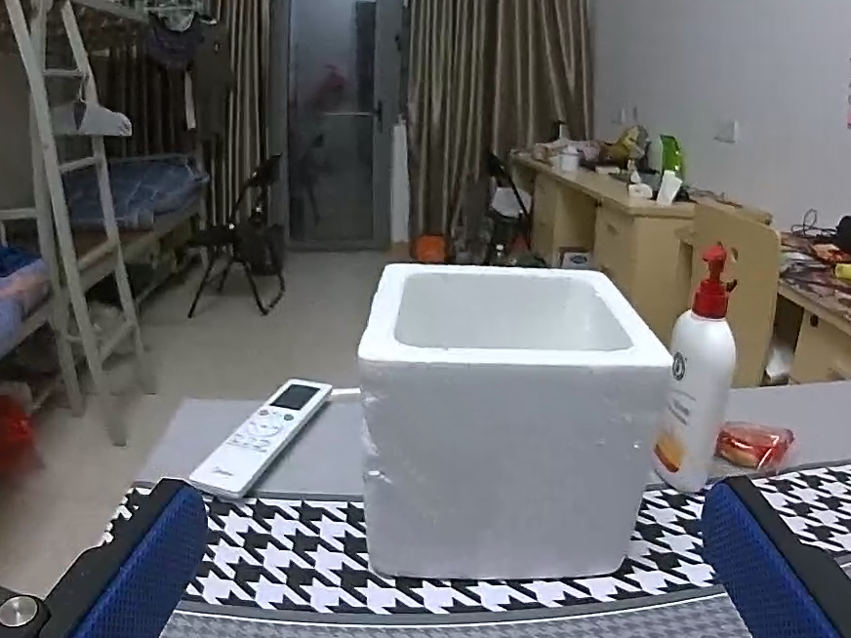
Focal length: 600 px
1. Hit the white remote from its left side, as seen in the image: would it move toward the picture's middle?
Yes
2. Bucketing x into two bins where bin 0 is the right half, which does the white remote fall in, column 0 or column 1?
Column 1
